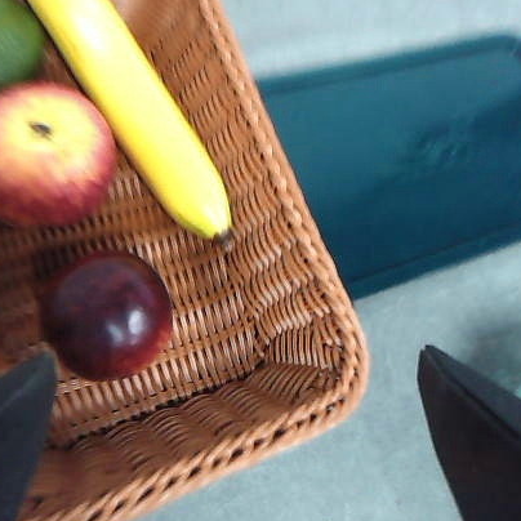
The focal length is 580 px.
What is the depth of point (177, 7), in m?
0.36
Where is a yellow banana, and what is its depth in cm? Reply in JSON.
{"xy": [107, 62], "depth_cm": 31.2}
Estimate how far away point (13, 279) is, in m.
0.31
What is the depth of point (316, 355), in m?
0.29
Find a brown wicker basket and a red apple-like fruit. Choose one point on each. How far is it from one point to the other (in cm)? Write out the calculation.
Brown wicker basket: at (262, 369), depth ≈ 31.7 cm
Red apple-like fruit: at (39, 141), depth ≈ 26.7 cm
Offset in the image plane ≈ 15.6 cm
Depth offset = 31.7 − 26.7 = 5.0 cm
Straight-line distance = √(offset in the image plane² + depth offset²) = √(15.6² + 5.0²) = 16.4 cm
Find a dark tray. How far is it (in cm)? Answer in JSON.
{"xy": [437, 156], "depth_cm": 41.9}
